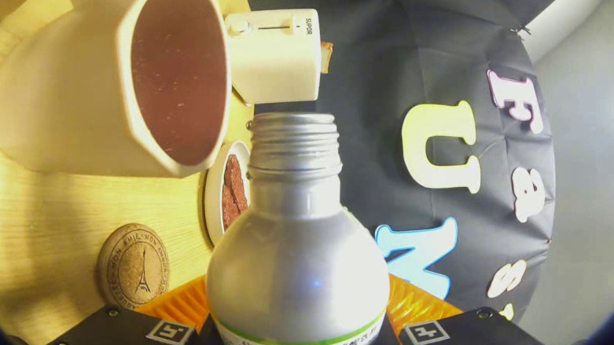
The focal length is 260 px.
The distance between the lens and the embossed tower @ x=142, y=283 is 6.3 in.
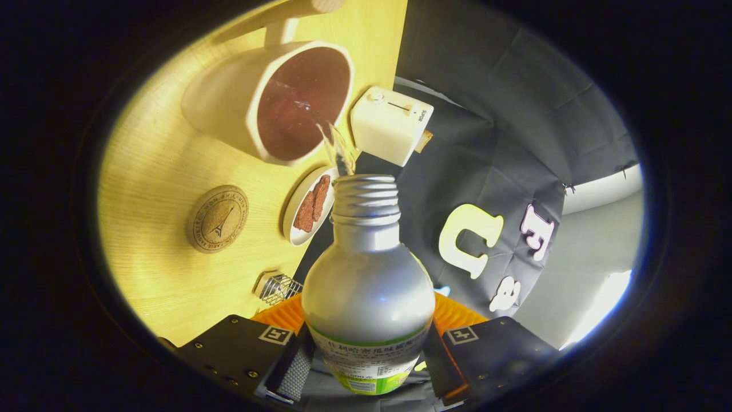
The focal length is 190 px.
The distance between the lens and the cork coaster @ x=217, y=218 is 6.4 in.
